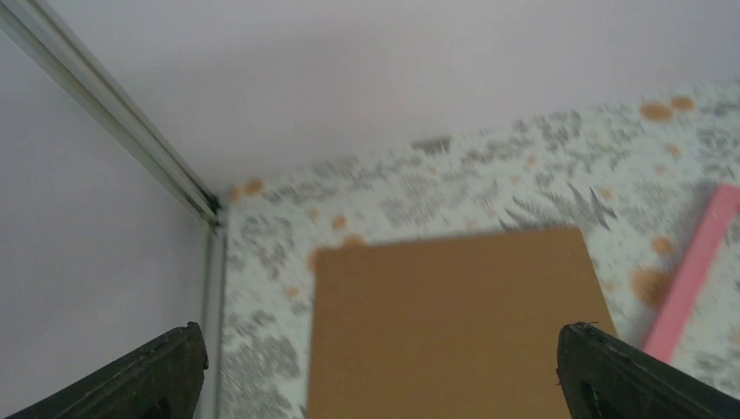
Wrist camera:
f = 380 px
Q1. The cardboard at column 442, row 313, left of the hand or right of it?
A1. Right.

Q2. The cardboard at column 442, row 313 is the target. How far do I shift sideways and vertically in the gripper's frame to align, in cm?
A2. Right: 7.2 centimeters and down: 20.3 centimeters.

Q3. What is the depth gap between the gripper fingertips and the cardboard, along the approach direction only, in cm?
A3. 25.1 centimeters.

